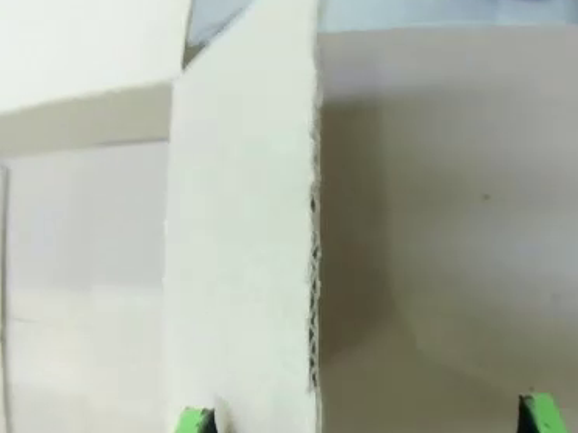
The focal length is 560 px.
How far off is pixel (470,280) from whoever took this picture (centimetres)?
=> 28 cm
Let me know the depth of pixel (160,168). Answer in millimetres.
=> 343 mm
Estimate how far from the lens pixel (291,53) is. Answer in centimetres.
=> 15 cm
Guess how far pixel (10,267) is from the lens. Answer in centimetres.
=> 39 cm
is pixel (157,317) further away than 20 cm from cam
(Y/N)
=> Y
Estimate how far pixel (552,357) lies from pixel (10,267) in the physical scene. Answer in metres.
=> 0.37 m
